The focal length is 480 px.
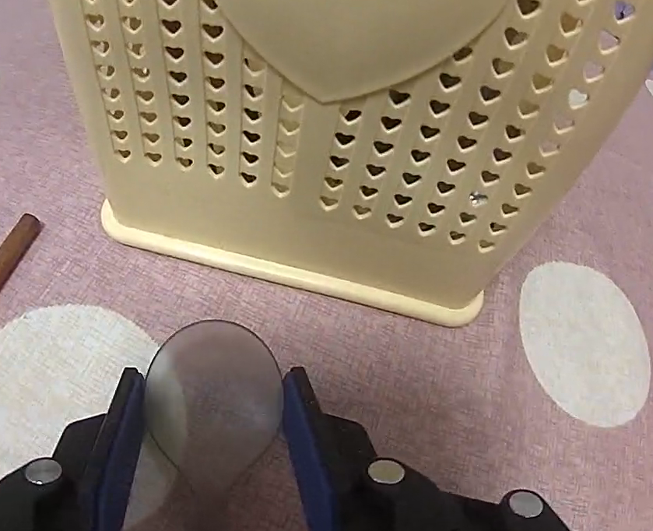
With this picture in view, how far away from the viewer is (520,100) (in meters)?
0.088

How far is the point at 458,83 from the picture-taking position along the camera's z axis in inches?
3.51

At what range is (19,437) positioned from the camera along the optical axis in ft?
0.343

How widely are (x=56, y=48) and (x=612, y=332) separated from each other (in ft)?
0.993

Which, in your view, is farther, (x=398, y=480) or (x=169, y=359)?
(x=169, y=359)

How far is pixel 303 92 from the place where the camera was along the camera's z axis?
0.096 metres

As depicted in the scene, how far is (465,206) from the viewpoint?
11.7 cm

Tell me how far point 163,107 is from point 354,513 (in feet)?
0.319

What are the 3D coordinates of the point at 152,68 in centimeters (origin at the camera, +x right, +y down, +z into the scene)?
(-3.7, -4.5, 9.6)

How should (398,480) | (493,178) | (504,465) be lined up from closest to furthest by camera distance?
(398,480), (493,178), (504,465)

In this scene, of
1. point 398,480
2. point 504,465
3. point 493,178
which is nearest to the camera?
point 398,480

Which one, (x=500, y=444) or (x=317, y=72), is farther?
(x=500, y=444)

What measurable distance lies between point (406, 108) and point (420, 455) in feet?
0.301

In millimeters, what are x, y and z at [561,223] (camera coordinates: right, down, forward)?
(108, -18, 198)

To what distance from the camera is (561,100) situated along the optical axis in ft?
0.282

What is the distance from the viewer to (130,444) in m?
0.094

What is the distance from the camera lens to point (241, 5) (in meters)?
0.079

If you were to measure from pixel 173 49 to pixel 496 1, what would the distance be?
0.067 metres

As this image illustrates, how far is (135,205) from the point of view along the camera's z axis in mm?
137

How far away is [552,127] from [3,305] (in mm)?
160

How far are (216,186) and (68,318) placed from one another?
0.061m

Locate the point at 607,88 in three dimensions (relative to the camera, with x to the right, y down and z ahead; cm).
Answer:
(5.9, -3.4, 8.1)

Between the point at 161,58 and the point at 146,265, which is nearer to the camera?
the point at 161,58
